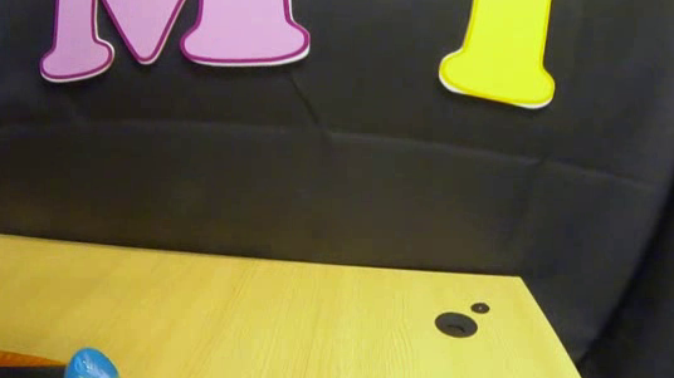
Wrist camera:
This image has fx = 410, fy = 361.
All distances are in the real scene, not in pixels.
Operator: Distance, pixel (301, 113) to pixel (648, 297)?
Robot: 66.1 centimeters
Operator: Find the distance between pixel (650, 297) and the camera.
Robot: 52.2 centimeters
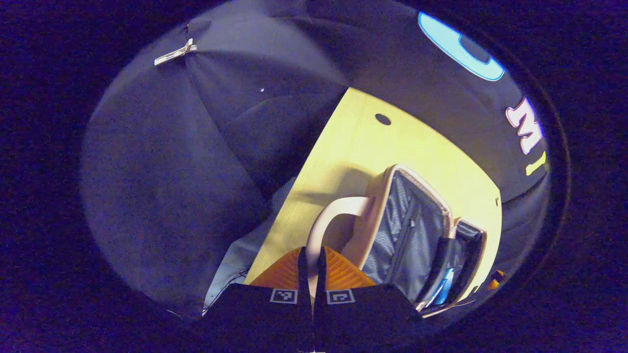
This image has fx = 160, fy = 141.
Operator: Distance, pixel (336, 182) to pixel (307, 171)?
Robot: 7.0 centimeters
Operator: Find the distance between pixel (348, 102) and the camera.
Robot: 48.3 centimeters
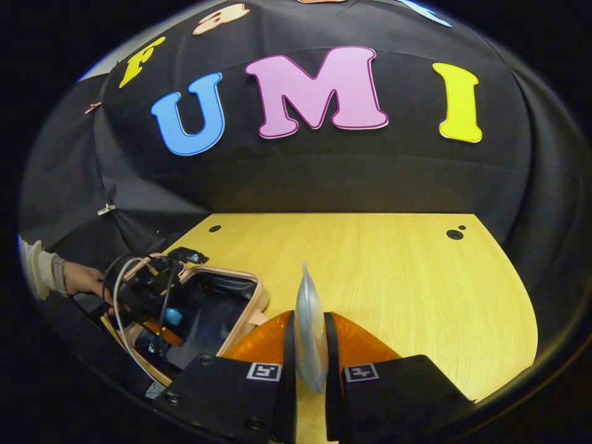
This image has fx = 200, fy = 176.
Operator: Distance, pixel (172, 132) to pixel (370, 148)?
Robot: 70.4 centimeters
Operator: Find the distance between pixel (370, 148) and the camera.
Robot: 49.7 centimeters
